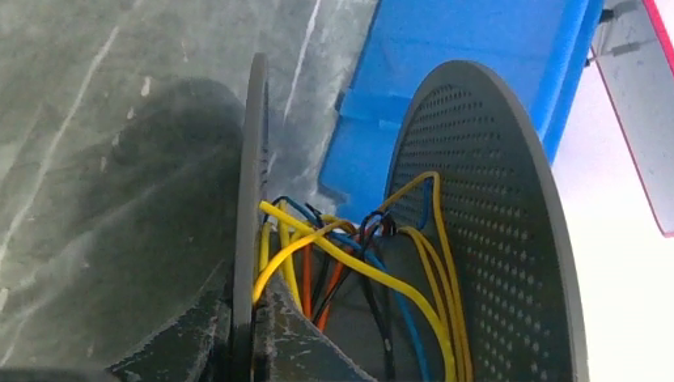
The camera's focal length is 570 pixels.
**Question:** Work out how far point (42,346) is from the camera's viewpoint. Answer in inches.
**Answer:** 6.9 in

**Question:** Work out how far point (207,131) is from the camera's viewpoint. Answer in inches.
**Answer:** 8.9 in

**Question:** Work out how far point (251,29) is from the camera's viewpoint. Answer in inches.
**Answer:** 9.3 in

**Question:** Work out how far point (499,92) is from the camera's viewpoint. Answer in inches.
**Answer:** 5.9 in

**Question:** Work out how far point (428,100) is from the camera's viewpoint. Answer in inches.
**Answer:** 7.9 in

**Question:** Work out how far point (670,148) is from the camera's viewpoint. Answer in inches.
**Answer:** 19.1 in

